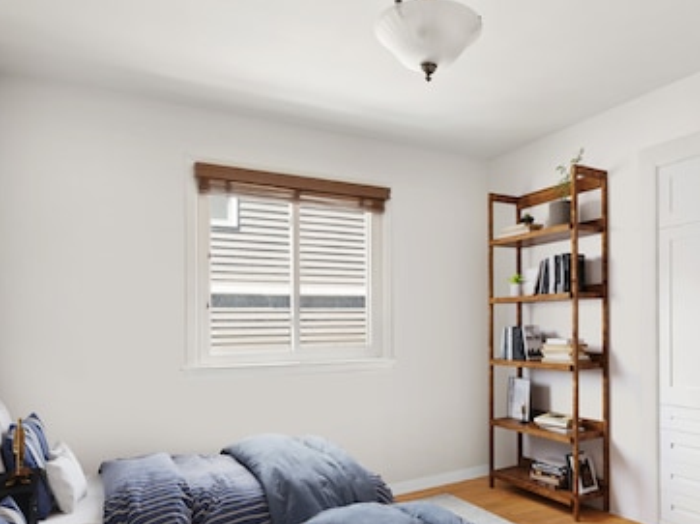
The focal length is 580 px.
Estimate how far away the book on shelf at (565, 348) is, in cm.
405.3
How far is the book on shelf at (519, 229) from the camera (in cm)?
437.9
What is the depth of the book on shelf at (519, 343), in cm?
439.1
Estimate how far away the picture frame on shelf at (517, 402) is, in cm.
455.9
